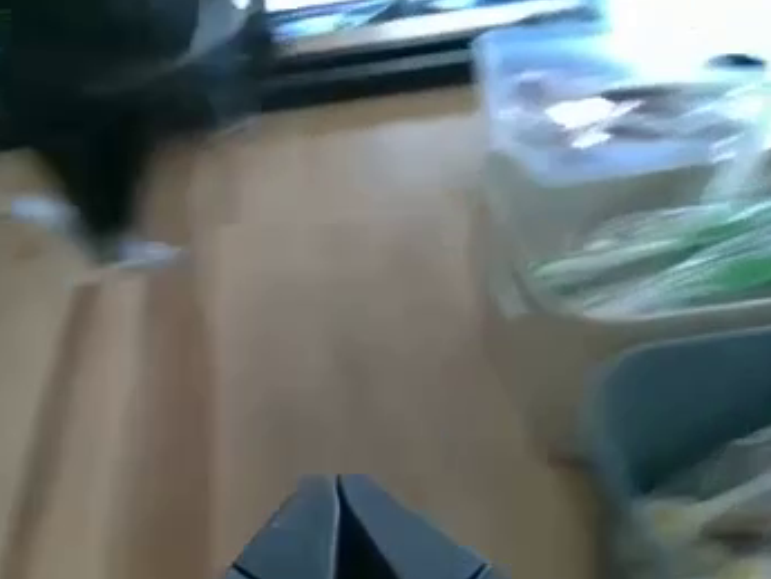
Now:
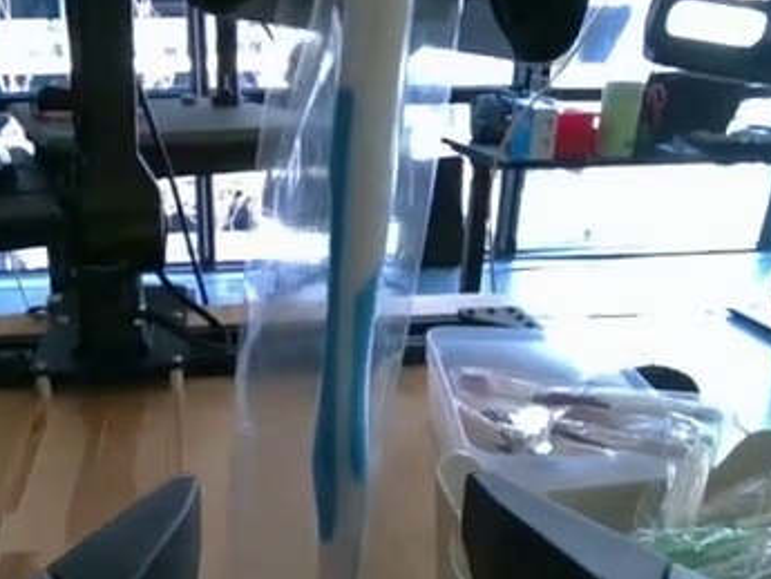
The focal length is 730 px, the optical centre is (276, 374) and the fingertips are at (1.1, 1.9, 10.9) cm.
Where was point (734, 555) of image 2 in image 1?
out of view
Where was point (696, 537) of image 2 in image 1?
[738, 210]
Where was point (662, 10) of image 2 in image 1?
out of view
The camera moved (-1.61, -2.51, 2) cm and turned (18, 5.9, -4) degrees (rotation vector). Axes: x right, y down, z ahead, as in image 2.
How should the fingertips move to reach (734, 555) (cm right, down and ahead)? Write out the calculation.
In image 1: out of view, so can't triangulate
Depth by eye ~ 29.0 cm
Right of the camera ~ 18.4 cm
Down from the camera ~ 7.3 cm
Offset = (right, down, depth) - fingertips = (18.4, 7.3, 29.0) - (1.1, 1.9, 10.9) = (17.3, 5.4, 18.1) cm
Is that point where the fingertips would close? no
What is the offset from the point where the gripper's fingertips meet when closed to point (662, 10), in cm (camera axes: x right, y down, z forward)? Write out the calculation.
In image 1: out of view, so can't triangulate
Depth by eye ~ 16.1 cm
Right of the camera = (x - centre x) * depth / focal length = (662 - 276) * 16.1 / 730 = 8.5 cm
Down from the camera = (y - centre y) * depth / focal length = (10 - 374) * 16.1 / 730 = -8.0 cm
Offset = (right, down, depth) - fingertips = (8.5, -8.0, 16.1) - (1.1, 1.9, 10.9) = (7.4, -9.9, 5.2) cm
Is that point where the fingertips would close? no
